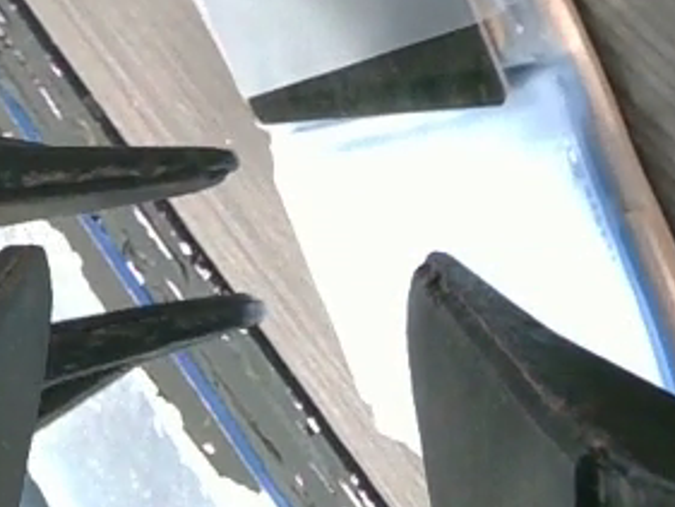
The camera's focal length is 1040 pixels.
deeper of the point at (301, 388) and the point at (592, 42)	the point at (301, 388)
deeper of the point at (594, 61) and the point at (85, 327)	the point at (85, 327)
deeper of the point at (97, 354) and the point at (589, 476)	the point at (97, 354)
